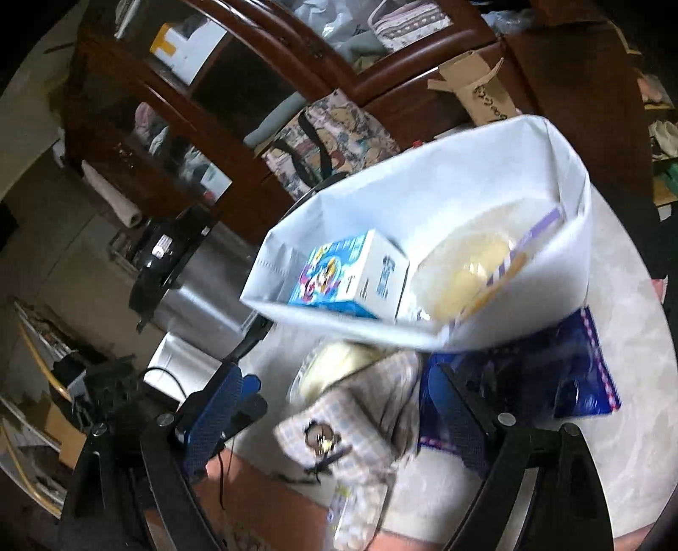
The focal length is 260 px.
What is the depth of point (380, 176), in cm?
23.0
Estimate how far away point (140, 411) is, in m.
0.165
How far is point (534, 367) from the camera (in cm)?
11.6
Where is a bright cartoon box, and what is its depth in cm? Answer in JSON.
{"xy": [356, 276], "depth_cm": 23.5}
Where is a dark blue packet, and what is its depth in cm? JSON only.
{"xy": [551, 374], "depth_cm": 10.4}
